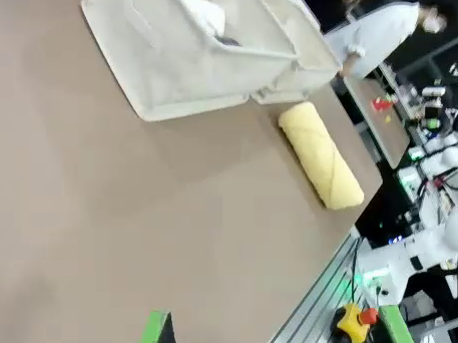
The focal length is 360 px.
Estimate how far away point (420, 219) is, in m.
2.09
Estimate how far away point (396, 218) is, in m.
2.02
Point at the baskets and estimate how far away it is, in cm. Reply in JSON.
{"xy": [175, 61], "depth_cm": 37.5}
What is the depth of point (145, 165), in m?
0.40
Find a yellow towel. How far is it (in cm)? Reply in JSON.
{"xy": [321, 156], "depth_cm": 67.8}
